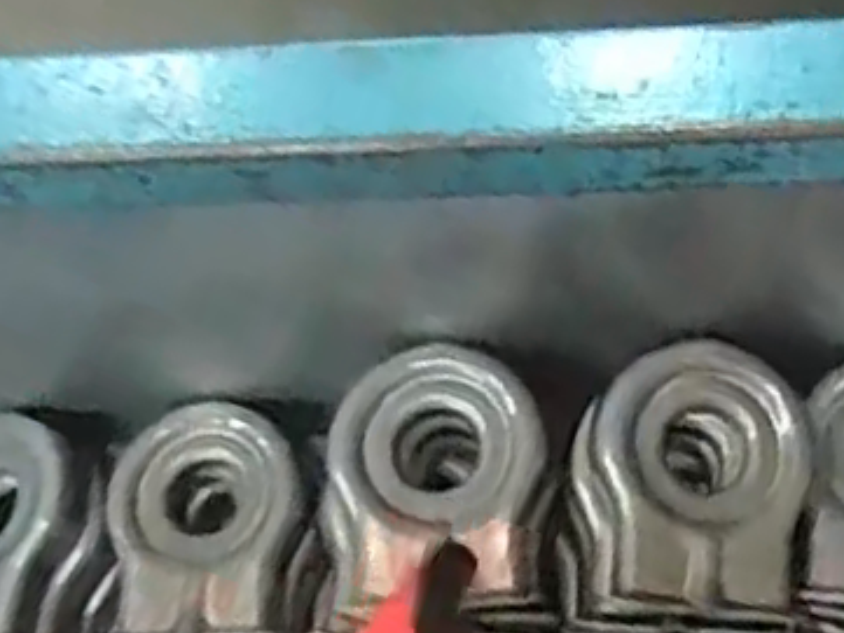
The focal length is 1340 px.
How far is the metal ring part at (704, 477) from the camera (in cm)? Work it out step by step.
Endpoints: (702, 339), (704, 616)
True size ≈ 12.5 cm
Size in the image = sqrt((704 - 702)^2 + (616 - 339)^2) = 277 px
Depth = focal length * true size / size in the image = 1340 * 12.5 / 277 = 60.5 cm
